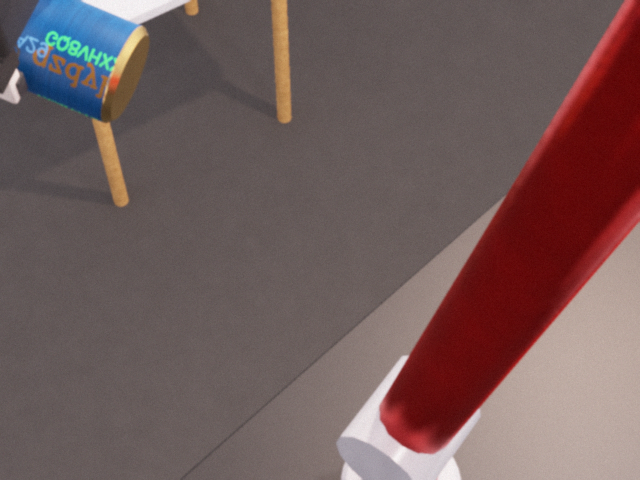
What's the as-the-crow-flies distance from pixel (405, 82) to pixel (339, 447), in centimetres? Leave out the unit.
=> 163.1
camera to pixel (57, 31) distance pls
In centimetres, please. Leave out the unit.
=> 66.2
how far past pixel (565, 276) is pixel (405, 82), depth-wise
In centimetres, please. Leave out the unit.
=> 182.4
